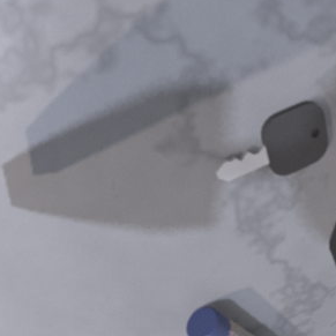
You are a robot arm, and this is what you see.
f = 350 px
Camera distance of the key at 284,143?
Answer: about 11.9 centimeters
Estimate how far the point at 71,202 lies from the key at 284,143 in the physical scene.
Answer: about 7.9 centimeters
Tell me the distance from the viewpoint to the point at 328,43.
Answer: about 10.6 centimeters
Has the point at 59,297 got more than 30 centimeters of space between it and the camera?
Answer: no
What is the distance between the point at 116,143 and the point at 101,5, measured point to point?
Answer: about 4.4 centimeters
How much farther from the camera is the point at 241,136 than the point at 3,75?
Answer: about 2.4 centimeters
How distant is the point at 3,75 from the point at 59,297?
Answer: about 9.9 centimeters
